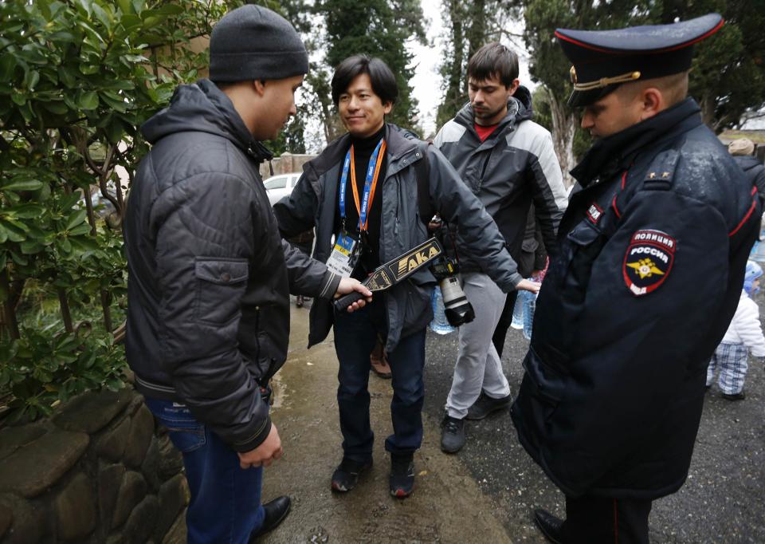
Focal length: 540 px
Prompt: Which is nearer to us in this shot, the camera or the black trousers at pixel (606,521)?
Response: black trousers

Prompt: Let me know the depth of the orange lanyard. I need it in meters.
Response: 1.67

